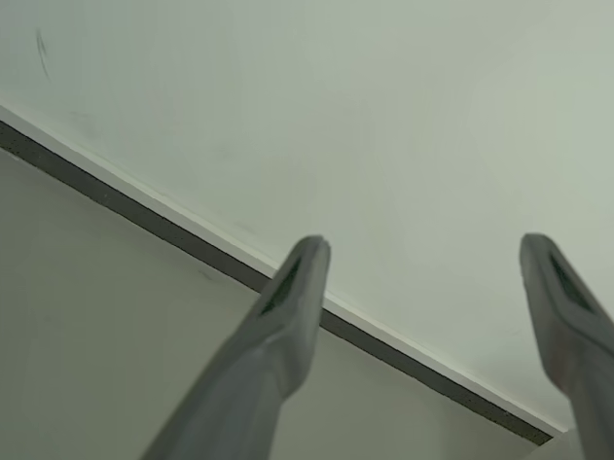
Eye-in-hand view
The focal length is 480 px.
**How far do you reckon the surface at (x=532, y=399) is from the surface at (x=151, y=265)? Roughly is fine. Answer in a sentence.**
A string stretched from the surface at (x=532, y=399) to the surface at (x=151, y=265) would measure 29 in.

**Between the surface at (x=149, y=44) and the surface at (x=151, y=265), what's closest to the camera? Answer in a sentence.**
Of the surface at (x=149, y=44) and the surface at (x=151, y=265), the lower depth value goes to the surface at (x=149, y=44).

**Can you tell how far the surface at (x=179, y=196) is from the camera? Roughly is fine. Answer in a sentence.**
From the lens, the surface at (x=179, y=196) is about 31 in away.

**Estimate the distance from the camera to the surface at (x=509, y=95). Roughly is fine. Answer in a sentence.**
The estimated depth of the surface at (x=509, y=95) from the camera is 23 in.

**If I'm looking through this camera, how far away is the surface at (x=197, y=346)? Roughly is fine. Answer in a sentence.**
Relative to the camera, the surface at (x=197, y=346) sits at a depth of 28 in.

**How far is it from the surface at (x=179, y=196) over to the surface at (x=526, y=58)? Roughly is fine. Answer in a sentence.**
Measured point to point, the surface at (x=179, y=196) and the surface at (x=526, y=58) are 22 in apart.

